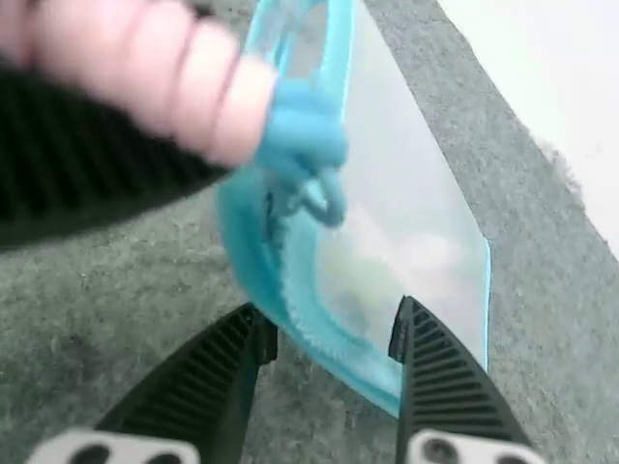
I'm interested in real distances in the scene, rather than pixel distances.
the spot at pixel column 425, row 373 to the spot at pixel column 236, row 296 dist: 13.6 centimeters
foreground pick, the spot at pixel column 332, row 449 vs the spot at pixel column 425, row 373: the spot at pixel column 425, row 373
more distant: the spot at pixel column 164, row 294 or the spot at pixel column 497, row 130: the spot at pixel column 497, row 130
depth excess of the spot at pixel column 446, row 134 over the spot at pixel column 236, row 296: 14.0 centimeters
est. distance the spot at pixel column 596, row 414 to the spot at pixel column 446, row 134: 22.6 centimeters
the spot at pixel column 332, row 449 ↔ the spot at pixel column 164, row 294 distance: 10.7 centimeters
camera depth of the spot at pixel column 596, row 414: 28.8 centimeters
